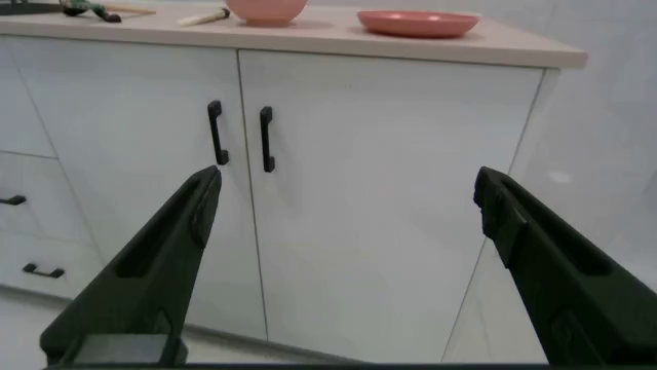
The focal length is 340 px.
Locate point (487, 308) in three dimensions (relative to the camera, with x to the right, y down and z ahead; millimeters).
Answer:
(466, 355, 963)

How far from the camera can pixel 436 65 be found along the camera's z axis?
0.413 metres

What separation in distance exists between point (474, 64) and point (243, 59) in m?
0.301

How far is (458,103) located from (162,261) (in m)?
0.430

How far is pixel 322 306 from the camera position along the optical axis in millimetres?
684

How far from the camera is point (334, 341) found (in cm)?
73.7

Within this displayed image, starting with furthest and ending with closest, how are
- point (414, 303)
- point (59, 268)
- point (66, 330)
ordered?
point (59, 268)
point (414, 303)
point (66, 330)

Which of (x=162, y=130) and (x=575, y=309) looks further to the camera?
(x=162, y=130)

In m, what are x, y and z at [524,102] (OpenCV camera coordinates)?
(0.246, -0.105, 0.413)

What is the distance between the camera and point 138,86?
0.516 m

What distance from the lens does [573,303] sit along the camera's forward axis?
71mm

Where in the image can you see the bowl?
(267, 10)

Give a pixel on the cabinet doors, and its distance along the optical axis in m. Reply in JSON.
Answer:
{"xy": [241, 139], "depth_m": 0.527}

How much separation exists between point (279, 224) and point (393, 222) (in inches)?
7.89

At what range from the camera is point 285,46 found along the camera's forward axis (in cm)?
42.9

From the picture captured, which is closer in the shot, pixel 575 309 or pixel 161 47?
pixel 575 309

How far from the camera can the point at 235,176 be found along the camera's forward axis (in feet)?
1.854

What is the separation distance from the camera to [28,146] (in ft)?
2.078

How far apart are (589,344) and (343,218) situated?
497 mm
